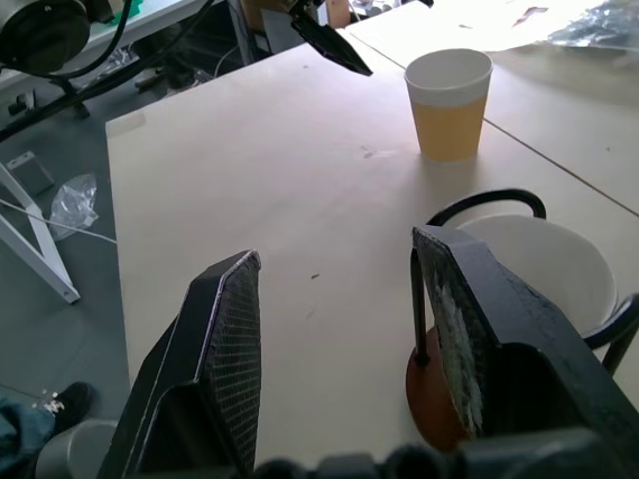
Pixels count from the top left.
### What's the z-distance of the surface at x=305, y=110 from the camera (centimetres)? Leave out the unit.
55

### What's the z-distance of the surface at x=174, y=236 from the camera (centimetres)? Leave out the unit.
43

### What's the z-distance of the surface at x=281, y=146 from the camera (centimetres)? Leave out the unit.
51

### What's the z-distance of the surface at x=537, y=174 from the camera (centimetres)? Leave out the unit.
40

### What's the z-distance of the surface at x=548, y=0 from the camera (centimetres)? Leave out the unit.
55

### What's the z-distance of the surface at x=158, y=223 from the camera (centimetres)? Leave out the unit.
45

